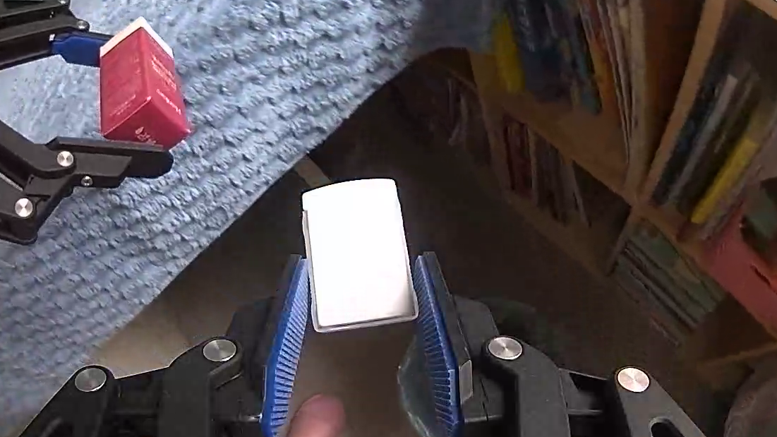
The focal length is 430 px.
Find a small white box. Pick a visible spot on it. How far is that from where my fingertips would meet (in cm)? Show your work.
Where the fingertips would meet: at (365, 281), depth ≈ 12.9 cm
Small white box: at (357, 251), depth ≈ 12.3 cm
Ahead = object depth - fingertip depth = 12.3 - 12.9 = -0.6 cm
Right of the fingertips ≈ -0.2 cm
Down from the fingertips ≈ -1.1 cm
Straight-line distance = sqrt(ahead^2 + right^2 + down^2) = sqrt((-0.6)^2 + (-0.2)^2 + (-1.1)^2) = 1.3 cm
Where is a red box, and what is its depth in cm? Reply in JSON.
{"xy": [142, 92], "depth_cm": 15.5}
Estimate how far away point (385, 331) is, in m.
0.874
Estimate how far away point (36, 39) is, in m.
0.166
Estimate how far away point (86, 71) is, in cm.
32.2
